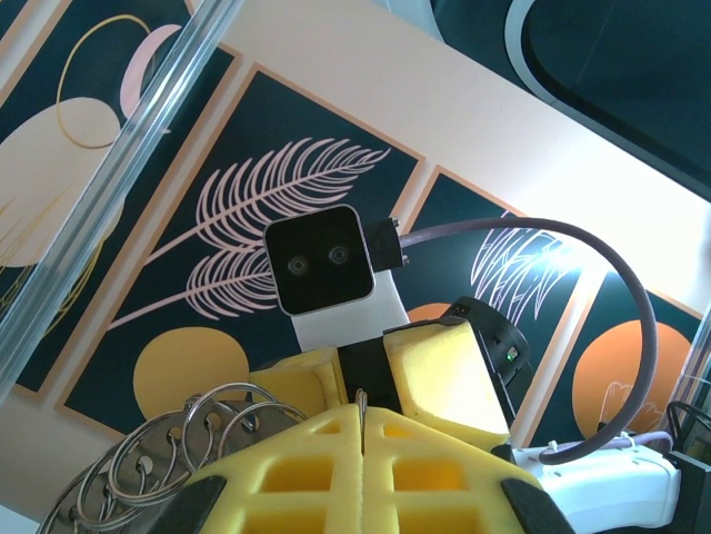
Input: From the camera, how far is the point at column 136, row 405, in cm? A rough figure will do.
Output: It's roughly 68 centimetres from the lens.
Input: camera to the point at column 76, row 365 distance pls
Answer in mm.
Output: 668 millimetres, roughly.
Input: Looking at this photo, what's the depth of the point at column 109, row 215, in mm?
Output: I'd say 677 millimetres.
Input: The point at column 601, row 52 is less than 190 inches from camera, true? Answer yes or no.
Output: yes
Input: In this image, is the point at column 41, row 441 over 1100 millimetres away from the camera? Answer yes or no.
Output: no
